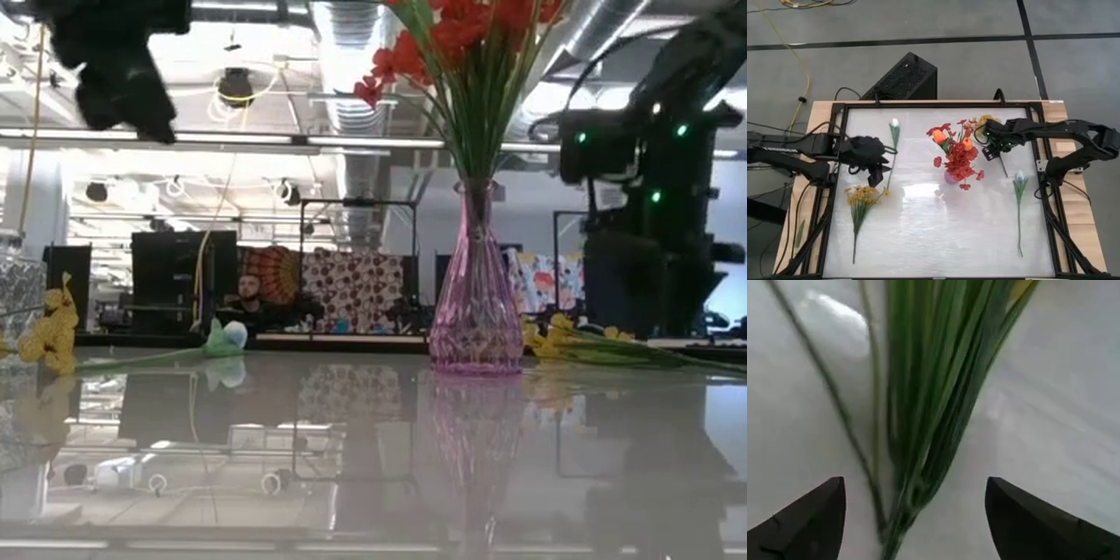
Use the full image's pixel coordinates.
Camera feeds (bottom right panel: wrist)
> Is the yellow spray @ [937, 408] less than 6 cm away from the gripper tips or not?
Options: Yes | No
Yes
